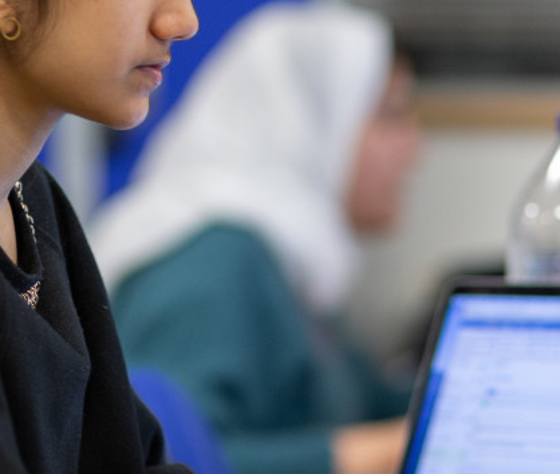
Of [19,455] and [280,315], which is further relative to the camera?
[280,315]

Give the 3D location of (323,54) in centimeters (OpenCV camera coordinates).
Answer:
(8, -34, 602)

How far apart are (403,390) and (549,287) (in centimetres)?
349

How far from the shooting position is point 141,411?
274cm

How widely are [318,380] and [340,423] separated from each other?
314 millimetres

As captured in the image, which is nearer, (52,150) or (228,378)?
(228,378)

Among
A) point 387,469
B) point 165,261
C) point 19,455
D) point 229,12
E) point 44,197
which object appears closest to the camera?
point 19,455

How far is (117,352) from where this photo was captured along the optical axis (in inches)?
103

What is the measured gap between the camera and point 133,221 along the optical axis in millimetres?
5609

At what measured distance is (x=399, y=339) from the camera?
7.06 meters

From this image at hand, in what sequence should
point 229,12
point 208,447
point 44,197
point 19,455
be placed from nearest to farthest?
point 19,455
point 44,197
point 208,447
point 229,12

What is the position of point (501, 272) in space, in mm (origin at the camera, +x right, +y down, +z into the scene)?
(456, 73, 6691)

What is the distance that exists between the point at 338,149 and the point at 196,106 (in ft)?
0.92

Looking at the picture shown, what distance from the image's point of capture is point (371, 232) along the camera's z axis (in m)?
6.45

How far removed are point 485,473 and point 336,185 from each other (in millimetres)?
3303

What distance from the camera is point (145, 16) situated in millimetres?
2289

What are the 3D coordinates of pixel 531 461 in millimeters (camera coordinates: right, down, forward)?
(217, 194, 2811)

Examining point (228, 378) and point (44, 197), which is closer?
point (44, 197)

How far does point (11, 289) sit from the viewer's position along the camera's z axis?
7.29ft

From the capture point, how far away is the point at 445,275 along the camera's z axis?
698 centimetres

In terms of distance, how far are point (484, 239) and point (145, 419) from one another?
4.44 metres

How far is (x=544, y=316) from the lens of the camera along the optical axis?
287 cm

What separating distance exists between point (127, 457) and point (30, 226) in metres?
0.20
